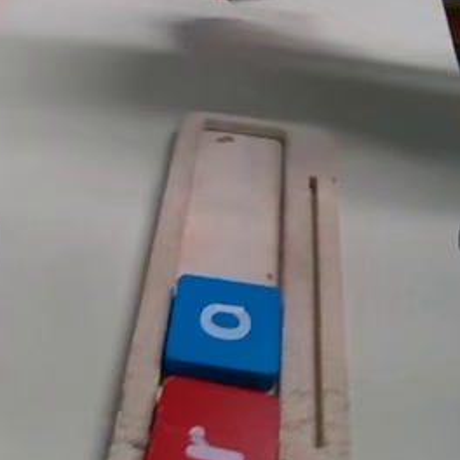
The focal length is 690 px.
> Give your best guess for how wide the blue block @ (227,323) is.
3.1 centimetres
